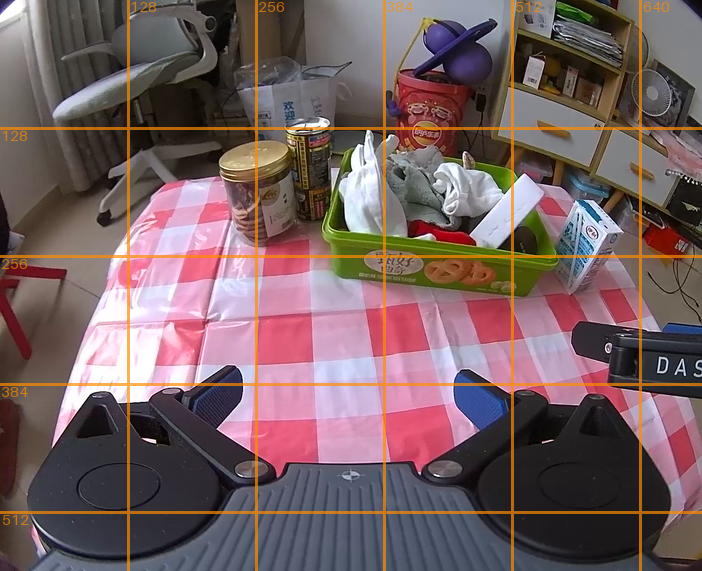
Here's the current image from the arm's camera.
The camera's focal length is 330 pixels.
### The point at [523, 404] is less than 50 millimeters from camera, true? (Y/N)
N

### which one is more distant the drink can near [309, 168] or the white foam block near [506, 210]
the drink can

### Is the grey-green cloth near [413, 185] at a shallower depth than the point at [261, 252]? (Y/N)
Y

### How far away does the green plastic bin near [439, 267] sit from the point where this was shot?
327 millimeters

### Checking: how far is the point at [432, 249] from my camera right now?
300 millimeters

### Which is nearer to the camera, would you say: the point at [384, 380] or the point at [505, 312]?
the point at [384, 380]

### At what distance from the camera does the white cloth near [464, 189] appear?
315 millimeters

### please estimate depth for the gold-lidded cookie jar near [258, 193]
340 millimeters

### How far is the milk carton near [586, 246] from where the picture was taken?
312 millimeters

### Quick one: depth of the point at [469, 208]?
322 millimeters

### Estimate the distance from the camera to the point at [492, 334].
313 millimeters

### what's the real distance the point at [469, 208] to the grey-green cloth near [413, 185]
65 millimeters

